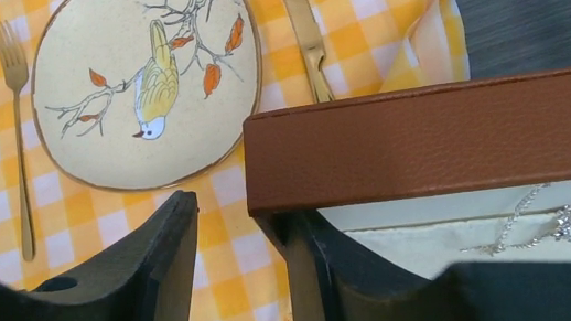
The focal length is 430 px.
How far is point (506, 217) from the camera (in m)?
0.20
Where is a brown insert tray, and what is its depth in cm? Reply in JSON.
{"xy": [528, 128], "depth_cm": 10.4}
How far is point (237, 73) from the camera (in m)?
0.34
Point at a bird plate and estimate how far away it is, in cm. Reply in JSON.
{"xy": [146, 71], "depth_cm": 35.9}
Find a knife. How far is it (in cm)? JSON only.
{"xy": [308, 32], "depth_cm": 34.8}
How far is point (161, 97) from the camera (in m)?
0.35
